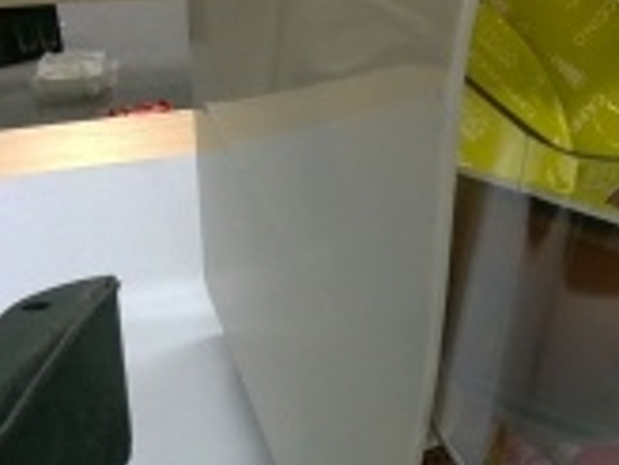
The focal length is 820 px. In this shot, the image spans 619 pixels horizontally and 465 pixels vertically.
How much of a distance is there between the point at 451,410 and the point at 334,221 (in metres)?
0.035

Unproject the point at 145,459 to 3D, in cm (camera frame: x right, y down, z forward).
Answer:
(-5.0, 7.0, 25.6)

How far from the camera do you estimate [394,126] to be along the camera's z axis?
110 millimetres

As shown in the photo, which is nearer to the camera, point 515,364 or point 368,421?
point 515,364

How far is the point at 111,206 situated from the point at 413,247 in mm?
284

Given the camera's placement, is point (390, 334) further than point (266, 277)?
No

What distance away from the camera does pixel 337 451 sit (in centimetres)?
16.6

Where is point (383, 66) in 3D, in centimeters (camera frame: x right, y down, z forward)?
(1.0, -2.2, 11.1)

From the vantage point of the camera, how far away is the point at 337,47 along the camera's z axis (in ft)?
0.366

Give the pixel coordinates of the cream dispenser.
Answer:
[326, 338]

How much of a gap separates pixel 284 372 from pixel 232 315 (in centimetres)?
5.9

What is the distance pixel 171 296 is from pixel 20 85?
1873mm

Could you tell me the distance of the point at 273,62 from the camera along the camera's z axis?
162mm

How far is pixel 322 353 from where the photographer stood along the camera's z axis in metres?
0.164

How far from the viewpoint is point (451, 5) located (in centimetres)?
8.4

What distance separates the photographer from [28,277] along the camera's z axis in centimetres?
33.1

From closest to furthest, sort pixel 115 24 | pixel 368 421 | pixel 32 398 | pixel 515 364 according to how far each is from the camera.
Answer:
pixel 32 398
pixel 515 364
pixel 368 421
pixel 115 24

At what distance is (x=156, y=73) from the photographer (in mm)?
2098
